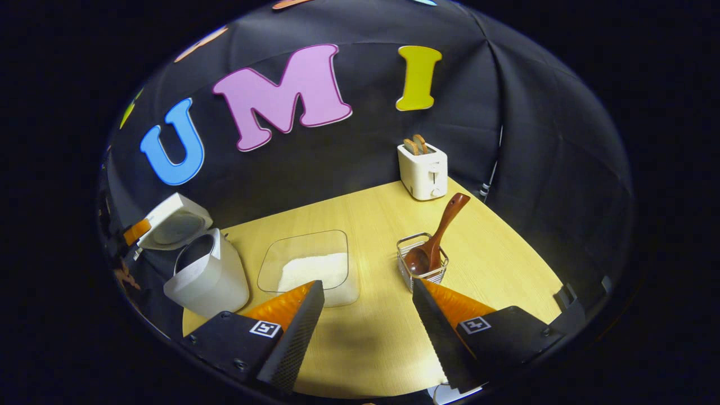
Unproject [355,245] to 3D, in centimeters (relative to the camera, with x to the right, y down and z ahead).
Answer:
(-1.4, 11.9, 49.5)

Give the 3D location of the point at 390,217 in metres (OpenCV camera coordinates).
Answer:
(0.096, 0.034, 0.565)

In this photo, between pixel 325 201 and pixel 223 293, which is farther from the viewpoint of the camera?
pixel 325 201

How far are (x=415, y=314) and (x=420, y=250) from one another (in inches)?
5.93

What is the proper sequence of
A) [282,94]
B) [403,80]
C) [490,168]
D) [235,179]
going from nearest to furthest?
1. [282,94]
2. [403,80]
3. [235,179]
4. [490,168]

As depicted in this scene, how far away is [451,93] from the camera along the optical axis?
487 mm

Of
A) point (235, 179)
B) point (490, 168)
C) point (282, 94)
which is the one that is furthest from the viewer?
point (490, 168)

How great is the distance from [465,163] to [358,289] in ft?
2.33

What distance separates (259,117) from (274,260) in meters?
0.43

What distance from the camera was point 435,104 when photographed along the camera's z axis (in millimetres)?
536

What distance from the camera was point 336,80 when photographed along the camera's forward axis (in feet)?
1.23

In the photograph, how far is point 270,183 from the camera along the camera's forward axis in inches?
23.06

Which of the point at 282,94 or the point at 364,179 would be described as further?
the point at 364,179

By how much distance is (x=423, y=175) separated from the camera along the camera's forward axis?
0.53 metres

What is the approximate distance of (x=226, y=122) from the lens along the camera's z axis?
35.2 cm

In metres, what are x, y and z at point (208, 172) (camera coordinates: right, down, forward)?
(-0.515, -0.135, 0.440)

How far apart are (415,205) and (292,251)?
0.42 metres

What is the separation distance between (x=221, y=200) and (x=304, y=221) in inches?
14.27

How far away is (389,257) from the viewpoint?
0.43 meters

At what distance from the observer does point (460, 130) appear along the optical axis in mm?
591

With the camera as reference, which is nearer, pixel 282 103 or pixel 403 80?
pixel 282 103

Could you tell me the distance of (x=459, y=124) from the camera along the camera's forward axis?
0.57m

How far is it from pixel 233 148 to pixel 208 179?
0.17 meters
